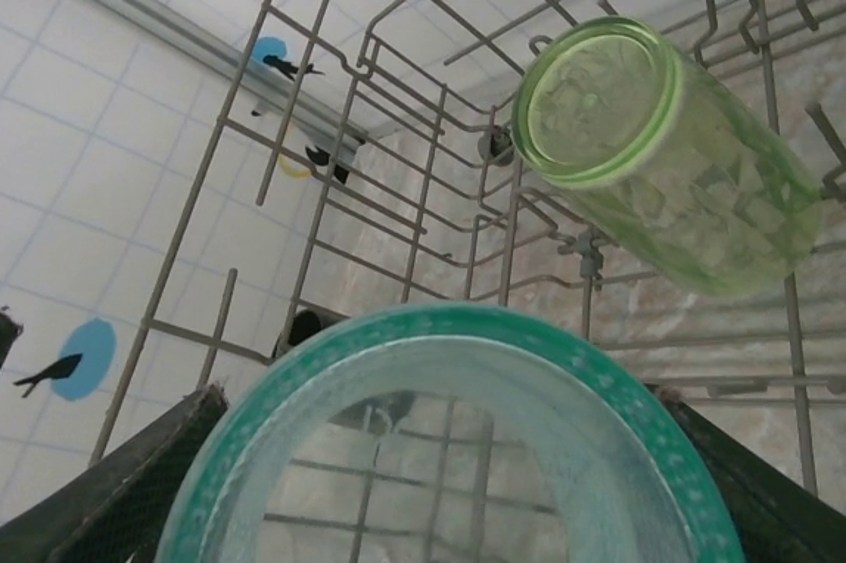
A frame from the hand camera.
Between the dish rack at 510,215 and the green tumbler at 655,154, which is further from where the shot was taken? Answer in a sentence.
Depth comparison of the green tumbler at 655,154 and the dish rack at 510,215: the farther is the dish rack.
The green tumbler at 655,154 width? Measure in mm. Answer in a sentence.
The green tumbler at 655,154 measures 66 millimetres across.
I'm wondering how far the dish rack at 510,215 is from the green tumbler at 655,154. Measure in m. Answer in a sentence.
The green tumbler at 655,154 and the dish rack at 510,215 are 0.242 metres apart.
